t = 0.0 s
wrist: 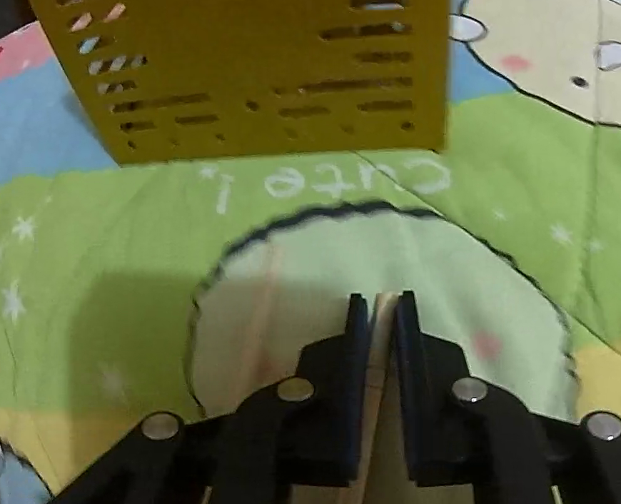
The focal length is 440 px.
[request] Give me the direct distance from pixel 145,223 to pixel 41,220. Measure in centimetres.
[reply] about 6.2cm
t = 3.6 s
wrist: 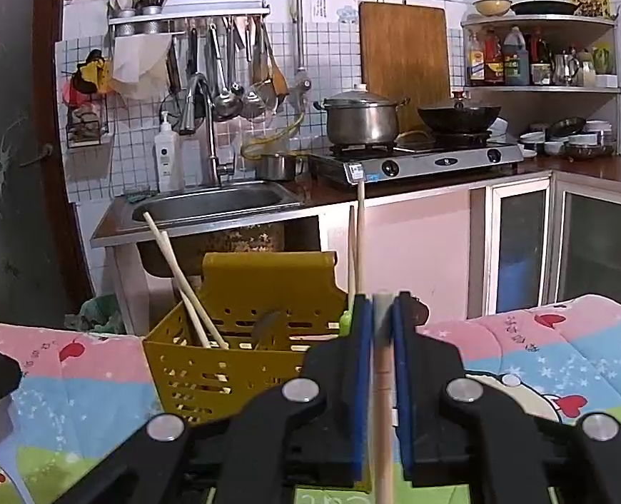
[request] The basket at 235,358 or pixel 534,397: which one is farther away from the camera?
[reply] pixel 534,397
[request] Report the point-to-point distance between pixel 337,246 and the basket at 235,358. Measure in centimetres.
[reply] about 98.0cm
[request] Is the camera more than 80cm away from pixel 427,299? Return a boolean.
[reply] true
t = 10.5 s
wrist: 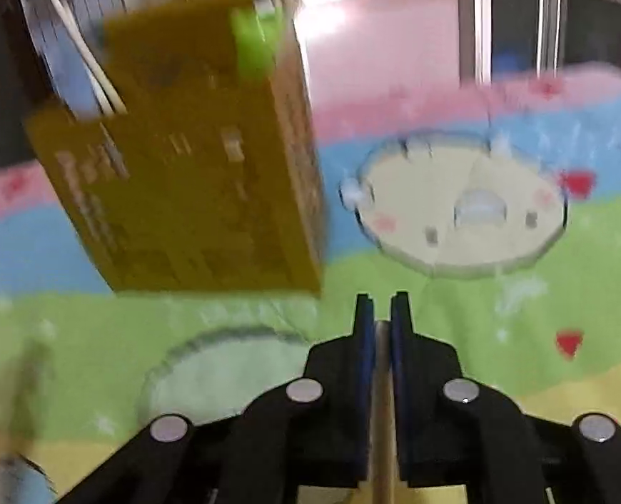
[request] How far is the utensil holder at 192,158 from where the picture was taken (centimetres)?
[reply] about 20.4cm
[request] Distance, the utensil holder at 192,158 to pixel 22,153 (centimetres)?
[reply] about 167.6cm
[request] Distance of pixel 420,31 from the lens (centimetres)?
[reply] about 117.6cm
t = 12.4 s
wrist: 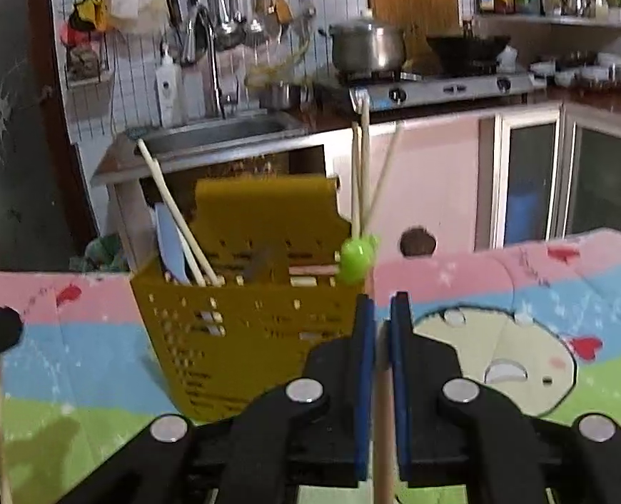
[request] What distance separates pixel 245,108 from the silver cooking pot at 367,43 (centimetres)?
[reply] about 51.3cm
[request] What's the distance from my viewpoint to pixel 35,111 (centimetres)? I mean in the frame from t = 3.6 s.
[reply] about 135.4cm
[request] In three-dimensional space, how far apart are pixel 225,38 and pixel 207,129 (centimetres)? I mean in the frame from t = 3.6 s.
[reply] about 34.0cm
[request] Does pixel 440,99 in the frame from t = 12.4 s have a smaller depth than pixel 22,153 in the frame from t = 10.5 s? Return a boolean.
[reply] true
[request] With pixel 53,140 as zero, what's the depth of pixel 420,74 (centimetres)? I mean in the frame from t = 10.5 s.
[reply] about 107.3cm
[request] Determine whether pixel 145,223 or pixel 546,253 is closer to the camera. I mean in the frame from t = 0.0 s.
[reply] pixel 546,253
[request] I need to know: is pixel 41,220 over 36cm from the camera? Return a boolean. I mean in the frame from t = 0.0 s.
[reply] false
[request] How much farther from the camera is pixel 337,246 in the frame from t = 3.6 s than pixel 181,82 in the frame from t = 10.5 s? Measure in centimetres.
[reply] 99.1cm
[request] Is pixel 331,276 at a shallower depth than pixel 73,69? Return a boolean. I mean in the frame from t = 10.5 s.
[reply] true
